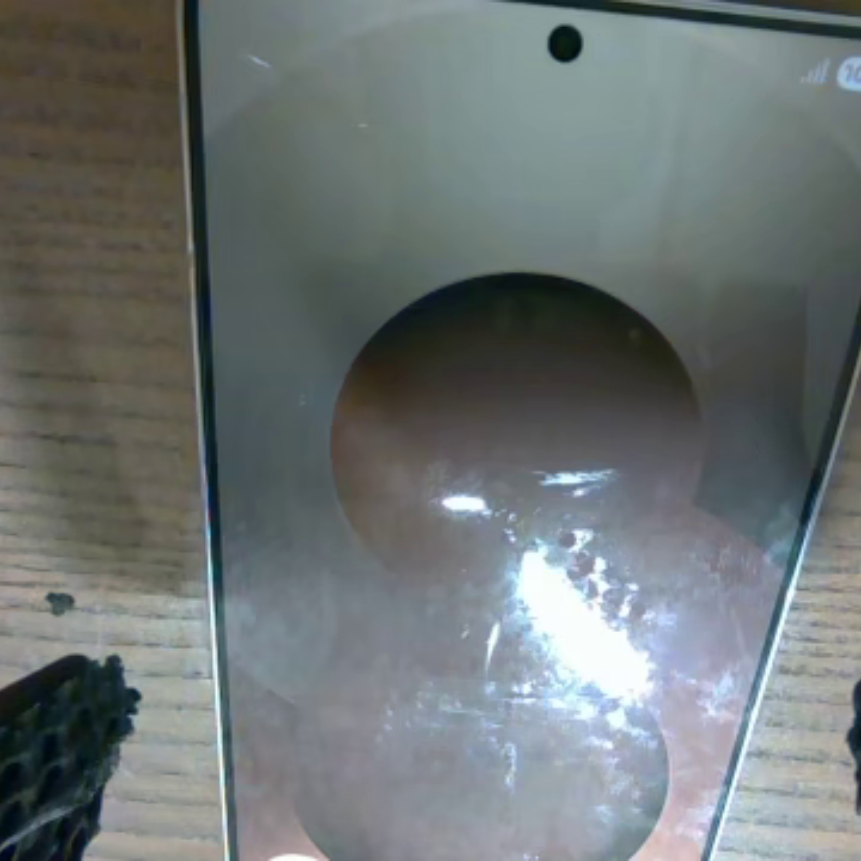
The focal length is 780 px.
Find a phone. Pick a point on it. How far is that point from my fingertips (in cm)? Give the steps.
Where the fingertips would meet: at (483, 706), depth ~ 9.5 cm
Phone: at (551, 202), depth ~ 8.9 cm
Forward = object depth - fingertip depth = 8.9 - 9.5 = -0.6 cm
Right of the fingertips ~ 0.8 cm
Down from the fingertips ~ -6.0 cm
Total distance = sqrt(forward**2 + right**2 + down**2) = sqrt((-0.6)**2 + 0.8**2 + (-6.0)**2) = 6.1 cm
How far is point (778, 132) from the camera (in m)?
0.087
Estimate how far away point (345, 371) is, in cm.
9.7
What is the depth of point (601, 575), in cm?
10.7
